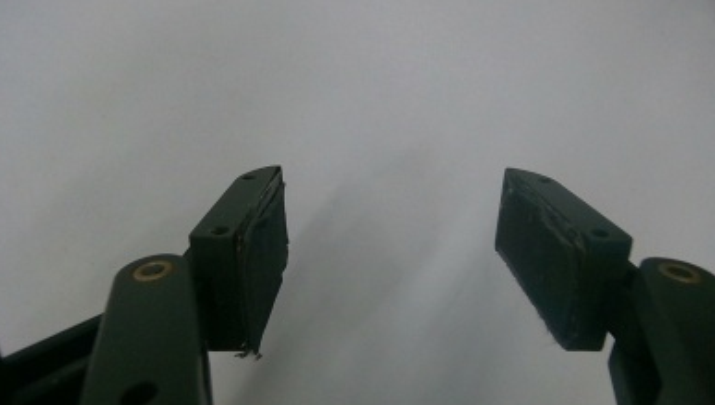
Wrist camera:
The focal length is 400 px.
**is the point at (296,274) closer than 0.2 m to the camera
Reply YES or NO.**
YES

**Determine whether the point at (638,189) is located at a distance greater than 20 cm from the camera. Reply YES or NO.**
NO

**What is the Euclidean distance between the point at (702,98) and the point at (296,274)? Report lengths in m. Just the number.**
0.177

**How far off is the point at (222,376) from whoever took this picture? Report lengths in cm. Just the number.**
12.4

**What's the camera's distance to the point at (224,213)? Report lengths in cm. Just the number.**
8.1

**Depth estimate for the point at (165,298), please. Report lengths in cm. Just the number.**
6.6

